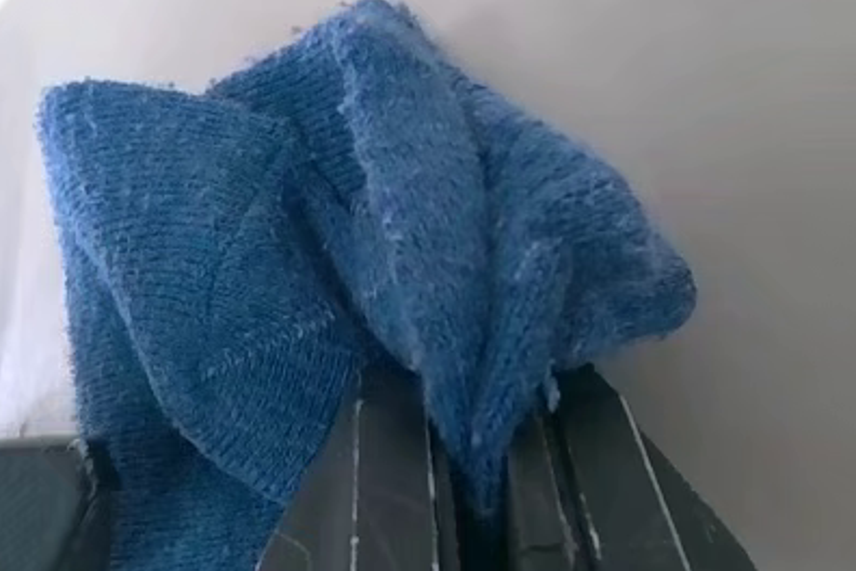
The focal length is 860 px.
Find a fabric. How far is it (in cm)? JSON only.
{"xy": [346, 208], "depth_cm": 10.2}
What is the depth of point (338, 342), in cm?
9.7
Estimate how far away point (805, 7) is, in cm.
9.6
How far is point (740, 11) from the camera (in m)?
0.101
